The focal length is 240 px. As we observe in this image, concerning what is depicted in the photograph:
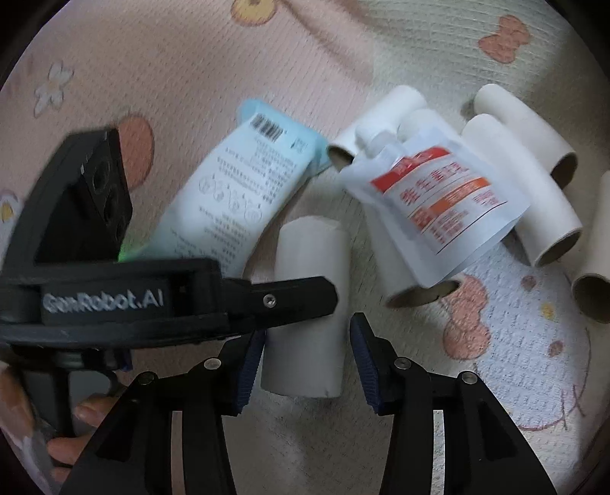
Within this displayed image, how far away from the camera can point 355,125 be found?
16.7 cm

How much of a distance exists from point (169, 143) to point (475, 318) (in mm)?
261

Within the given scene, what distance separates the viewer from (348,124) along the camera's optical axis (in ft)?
0.690

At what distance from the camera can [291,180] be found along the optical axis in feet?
0.547

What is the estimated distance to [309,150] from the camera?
0.168m

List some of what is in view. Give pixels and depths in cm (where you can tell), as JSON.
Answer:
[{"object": "tube", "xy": [306, 358], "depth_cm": 10.0}, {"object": "white spouted pouch", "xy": [442, 198]}, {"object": "patterned cloth", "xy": [213, 64], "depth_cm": 16.1}]

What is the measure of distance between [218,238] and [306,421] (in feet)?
0.442

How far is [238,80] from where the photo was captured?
17.5 cm

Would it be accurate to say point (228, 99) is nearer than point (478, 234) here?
No

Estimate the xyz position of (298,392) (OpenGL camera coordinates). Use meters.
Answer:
(-0.001, -0.065, -0.097)

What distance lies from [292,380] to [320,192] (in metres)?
0.140

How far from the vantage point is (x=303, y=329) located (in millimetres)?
103

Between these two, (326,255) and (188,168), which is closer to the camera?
(326,255)

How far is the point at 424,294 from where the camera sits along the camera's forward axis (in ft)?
0.414

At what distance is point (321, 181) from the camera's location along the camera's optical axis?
185 millimetres

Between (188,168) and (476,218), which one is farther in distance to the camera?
(188,168)

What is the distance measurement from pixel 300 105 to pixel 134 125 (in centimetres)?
16.1

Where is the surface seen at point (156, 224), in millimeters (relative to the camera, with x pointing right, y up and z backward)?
(-128, 27, -178)
